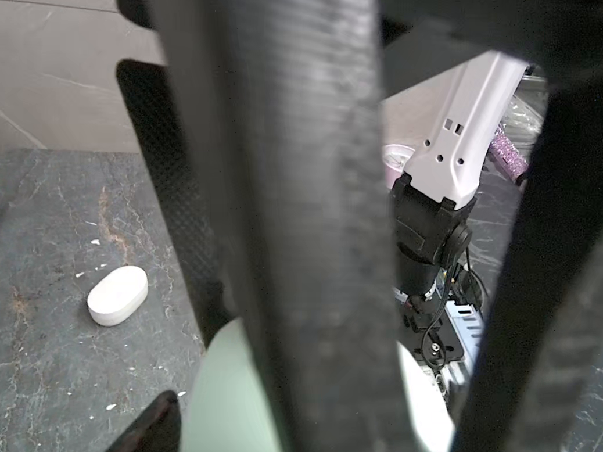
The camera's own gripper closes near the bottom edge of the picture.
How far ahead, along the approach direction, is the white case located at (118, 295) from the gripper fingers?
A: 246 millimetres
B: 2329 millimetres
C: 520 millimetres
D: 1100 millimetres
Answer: A: 246 millimetres
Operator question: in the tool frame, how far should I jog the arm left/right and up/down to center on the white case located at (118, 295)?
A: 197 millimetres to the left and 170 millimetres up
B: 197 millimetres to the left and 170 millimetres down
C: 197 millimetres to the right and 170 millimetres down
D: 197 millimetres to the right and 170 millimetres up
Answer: B: 197 millimetres to the left and 170 millimetres down
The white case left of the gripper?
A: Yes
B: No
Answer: A: Yes
